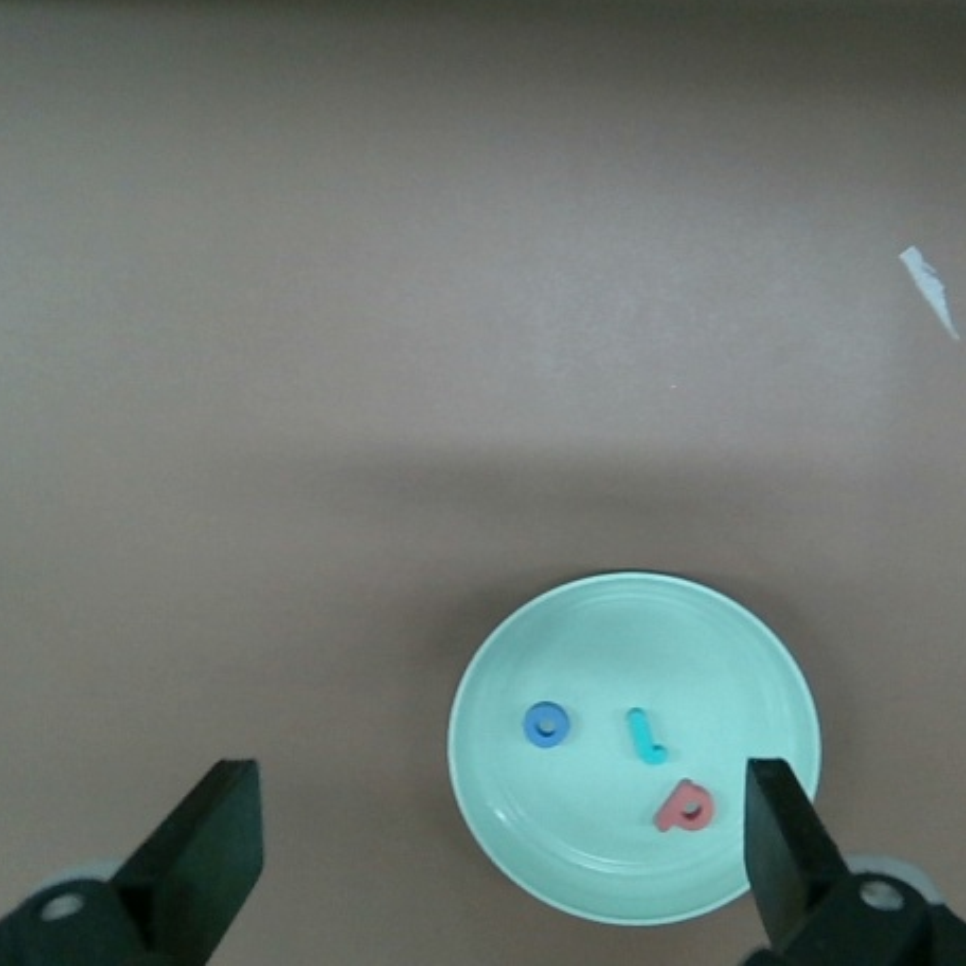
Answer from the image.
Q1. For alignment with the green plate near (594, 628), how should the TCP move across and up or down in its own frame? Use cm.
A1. 3.0 cm right / 5.2 cm down.

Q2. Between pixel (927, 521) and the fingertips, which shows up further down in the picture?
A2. The fingertips.

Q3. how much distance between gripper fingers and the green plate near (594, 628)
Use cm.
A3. Around 29.2 cm.

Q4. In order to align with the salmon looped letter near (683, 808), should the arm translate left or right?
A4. Right.

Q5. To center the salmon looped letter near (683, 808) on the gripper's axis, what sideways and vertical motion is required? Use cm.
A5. 8.1 cm right / 15.5 cm down.

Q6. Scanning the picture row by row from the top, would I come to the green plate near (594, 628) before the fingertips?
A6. Yes.

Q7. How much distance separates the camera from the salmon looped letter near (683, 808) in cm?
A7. Around 46.0 cm.

